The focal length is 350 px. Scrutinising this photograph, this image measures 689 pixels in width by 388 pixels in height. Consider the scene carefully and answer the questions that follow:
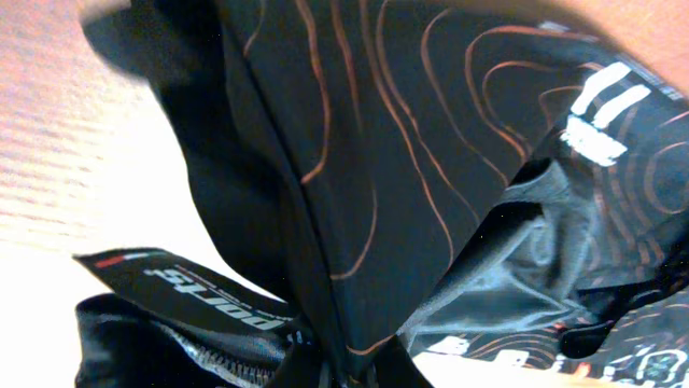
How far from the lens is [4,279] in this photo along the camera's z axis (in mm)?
150

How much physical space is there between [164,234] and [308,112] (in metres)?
0.084

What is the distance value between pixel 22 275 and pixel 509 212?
224 millimetres

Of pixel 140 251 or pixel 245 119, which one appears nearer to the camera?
pixel 245 119

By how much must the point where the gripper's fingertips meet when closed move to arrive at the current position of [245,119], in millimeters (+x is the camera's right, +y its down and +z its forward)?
(-35, -61, 30)

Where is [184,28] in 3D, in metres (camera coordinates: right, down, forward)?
(-0.052, -0.053, 0.111)

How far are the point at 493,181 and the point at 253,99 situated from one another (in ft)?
0.363

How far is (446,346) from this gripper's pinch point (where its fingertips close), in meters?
0.151

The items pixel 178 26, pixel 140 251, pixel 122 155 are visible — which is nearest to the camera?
pixel 178 26

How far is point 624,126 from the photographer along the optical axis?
16.3 centimetres

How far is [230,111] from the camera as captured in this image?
0.409 feet

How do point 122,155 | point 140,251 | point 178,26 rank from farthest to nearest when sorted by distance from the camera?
point 140,251
point 122,155
point 178,26

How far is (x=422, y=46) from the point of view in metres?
0.130

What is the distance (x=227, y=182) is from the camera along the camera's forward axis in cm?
13.7

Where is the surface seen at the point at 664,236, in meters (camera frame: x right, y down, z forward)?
(0.188, 0.025, 0.205)

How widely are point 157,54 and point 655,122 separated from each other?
21.5 centimetres

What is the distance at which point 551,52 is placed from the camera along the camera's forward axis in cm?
13.9

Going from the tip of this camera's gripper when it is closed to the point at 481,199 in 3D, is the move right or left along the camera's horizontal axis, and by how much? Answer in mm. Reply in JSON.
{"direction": "right", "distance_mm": 63}

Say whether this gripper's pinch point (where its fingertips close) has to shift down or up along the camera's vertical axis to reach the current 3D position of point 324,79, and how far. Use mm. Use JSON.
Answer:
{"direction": "up", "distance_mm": 76}

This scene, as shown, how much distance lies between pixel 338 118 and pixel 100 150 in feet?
0.297

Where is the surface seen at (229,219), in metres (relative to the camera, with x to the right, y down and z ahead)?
(-0.048, 0.010, 0.144)

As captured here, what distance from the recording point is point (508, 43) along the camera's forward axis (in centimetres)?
13.5

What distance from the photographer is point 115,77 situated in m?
0.119

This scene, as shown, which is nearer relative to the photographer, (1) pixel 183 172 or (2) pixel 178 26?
(2) pixel 178 26

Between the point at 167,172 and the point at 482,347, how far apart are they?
21.2 cm

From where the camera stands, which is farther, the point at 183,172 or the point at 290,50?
the point at 183,172

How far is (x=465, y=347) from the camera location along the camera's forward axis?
222 mm
